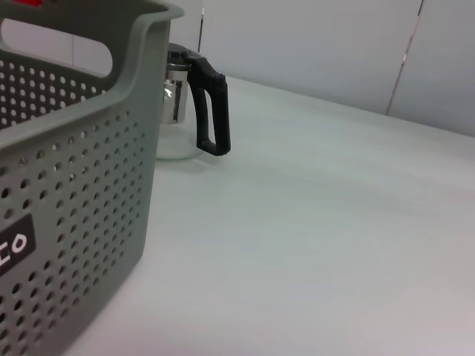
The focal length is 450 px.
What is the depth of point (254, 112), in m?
0.729
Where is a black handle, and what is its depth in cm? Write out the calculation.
Position in the image: (203, 78)
Opposite edges: (204, 57), (217, 156)
Apparent span = √((217 - 204)² + (156 - 57)²) = 100 px
Actual span ≈ 10.9 cm
Distance = focal length × actual span / apparent span = 450 × 10.9 / 100 = 49.0 cm
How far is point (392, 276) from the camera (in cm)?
39.9
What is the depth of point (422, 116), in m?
0.847
